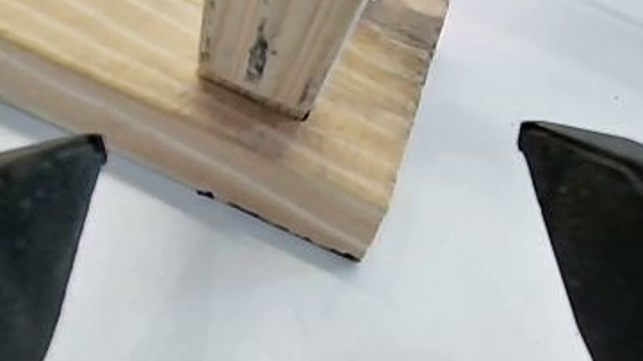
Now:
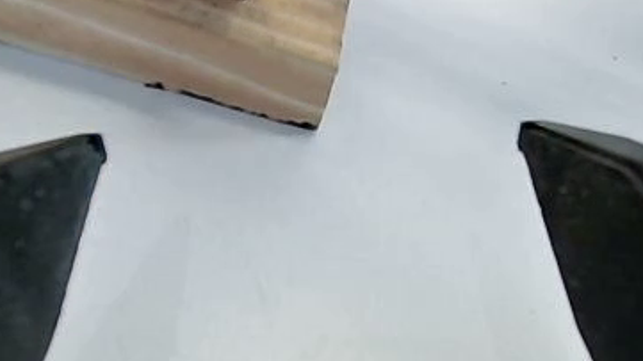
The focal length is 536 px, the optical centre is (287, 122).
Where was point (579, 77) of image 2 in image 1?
[580, 116]
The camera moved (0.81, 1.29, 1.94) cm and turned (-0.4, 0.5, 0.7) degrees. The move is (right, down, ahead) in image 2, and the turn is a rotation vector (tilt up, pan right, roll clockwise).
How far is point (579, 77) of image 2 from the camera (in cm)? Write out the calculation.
In image 1: (580, 116)
Lens distortion: small
Corrected for the turn = (580, 116) rotated by (0.4, -0.5, -0.7) degrees = (574, 109)
Shift in y = 109 − 77 = 32 px
Pixels from centre = 109 − 122 = -13 px
Depth = (focal length × move down − pixels from centre × move ahead) ÷ shift = (536 × 1.29 − (-13) × 1.94) ÷ 32 = (691.44 − (-25.22)) ÷ 32 = 716.66 ÷ 32 = 22.4 cm
